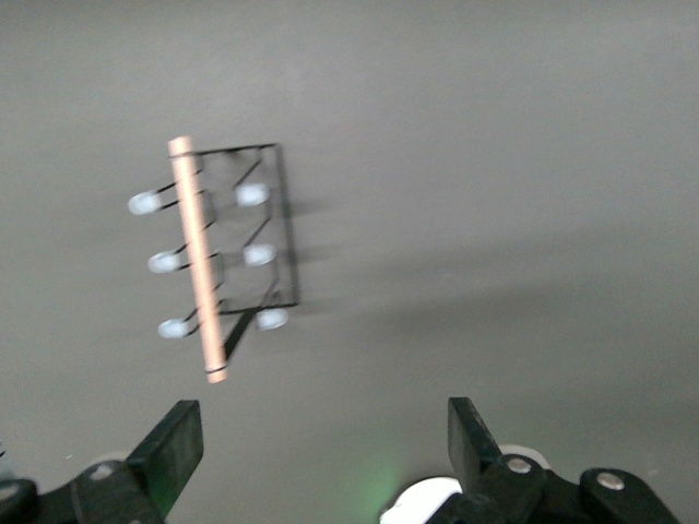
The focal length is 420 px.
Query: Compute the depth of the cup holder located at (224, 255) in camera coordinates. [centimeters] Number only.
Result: 59.6
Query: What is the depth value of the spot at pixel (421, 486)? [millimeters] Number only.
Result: 688
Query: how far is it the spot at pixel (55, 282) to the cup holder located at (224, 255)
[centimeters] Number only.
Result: 24.6
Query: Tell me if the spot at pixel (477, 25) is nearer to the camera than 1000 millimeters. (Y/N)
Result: Y
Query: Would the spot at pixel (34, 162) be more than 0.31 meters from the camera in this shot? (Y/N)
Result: Y
